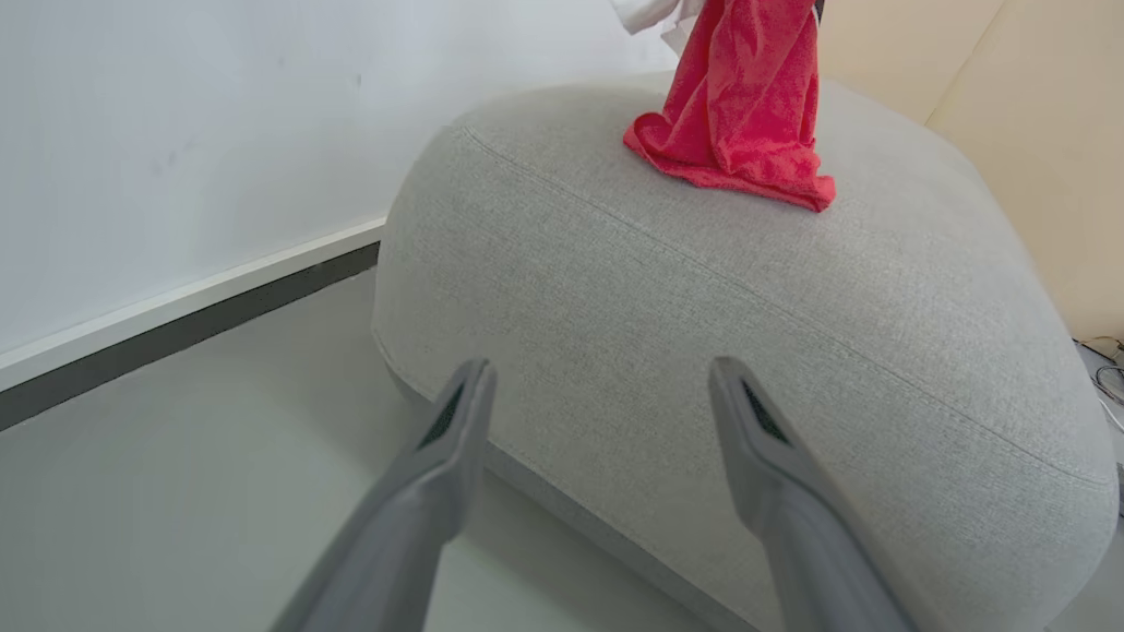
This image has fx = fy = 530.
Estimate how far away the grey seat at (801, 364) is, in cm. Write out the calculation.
Physical span: about 51.9 cm
Opposite edges: (452, 122), (1096, 569)
Apparent span = sqrt((1096 - 452)^2 + (569 - 122)^2) = 784 px
Depth = focal length * physical span / apparent span = 530 * 51.9 / 784 = 35.1 cm
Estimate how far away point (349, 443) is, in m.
0.528
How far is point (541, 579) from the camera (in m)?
0.487
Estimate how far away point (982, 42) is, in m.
1.166
